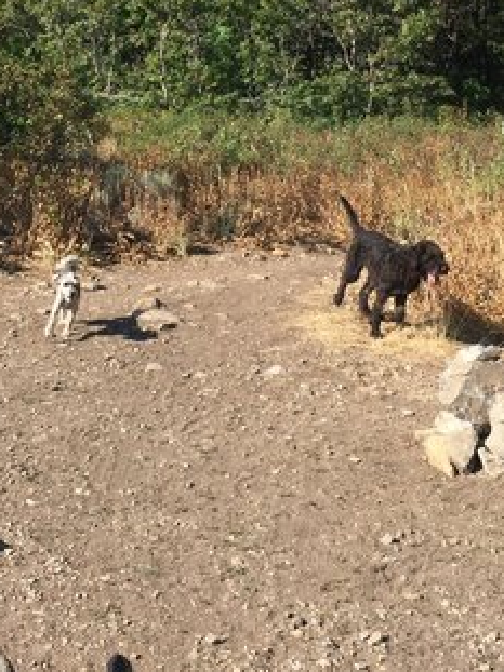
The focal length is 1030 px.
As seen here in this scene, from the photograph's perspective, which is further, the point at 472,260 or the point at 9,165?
the point at 9,165

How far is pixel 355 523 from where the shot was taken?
4393 millimetres

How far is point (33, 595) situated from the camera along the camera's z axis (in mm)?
3739

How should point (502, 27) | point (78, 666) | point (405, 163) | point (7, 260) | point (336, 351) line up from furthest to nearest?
point (502, 27) → point (405, 163) → point (7, 260) → point (336, 351) → point (78, 666)

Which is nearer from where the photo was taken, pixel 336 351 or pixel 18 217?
pixel 336 351

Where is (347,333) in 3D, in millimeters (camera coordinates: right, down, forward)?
(621, -22, 6892)

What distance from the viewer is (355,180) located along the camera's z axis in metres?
10.2

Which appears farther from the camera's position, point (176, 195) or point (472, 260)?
point (176, 195)

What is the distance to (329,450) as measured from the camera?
16.9 ft

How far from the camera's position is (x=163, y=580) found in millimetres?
3895

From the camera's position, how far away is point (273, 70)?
55.2 ft

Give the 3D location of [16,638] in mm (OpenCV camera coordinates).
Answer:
(-784, 997, 3492)

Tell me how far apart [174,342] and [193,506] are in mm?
2338

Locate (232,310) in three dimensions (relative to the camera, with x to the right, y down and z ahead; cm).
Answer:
(-14, -19, 749)

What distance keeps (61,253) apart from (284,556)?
5.05 meters

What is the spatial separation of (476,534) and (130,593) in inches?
56.6

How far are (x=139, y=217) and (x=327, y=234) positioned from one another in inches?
69.9

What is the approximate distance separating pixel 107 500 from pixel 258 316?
2998 millimetres

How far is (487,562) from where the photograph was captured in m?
4.12

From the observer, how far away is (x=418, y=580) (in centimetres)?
398

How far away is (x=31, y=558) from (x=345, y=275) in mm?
3838

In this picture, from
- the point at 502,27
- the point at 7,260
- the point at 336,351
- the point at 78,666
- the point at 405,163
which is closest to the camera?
the point at 78,666

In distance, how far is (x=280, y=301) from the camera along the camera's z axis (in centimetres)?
772
